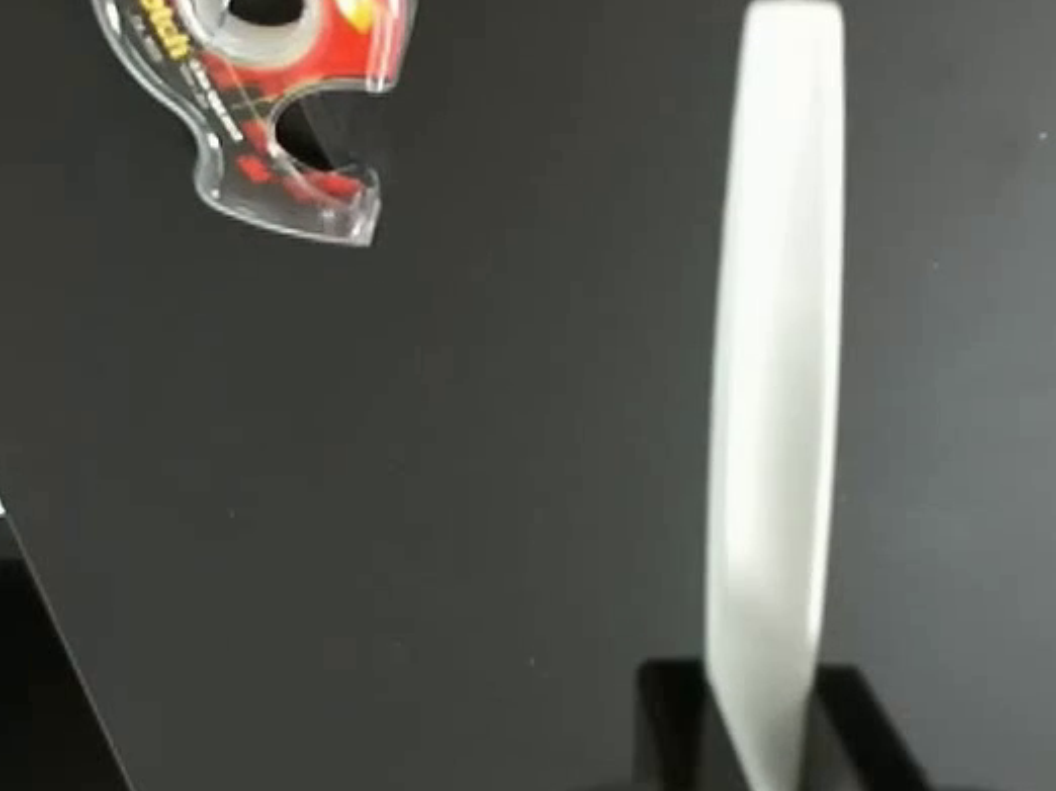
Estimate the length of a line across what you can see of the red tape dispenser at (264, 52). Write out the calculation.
Actual size ≈ 6.0 cm
Edges: (116, 52), (403, 52)
Size in pixels = 403 - 116 = 287 px
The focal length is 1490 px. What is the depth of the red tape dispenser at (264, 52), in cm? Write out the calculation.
Depth = focal length · actual size / size in pixels = 1490 · 6.0 / 287 = 31.1 cm
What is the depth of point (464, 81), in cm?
32.6
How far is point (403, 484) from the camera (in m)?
0.425
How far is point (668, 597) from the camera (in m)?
0.450
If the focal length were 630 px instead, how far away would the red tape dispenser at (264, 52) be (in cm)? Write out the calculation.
Depth = focal length · actual size / size in pixels = 630 · 6.0 / 287 = 13.2 cm
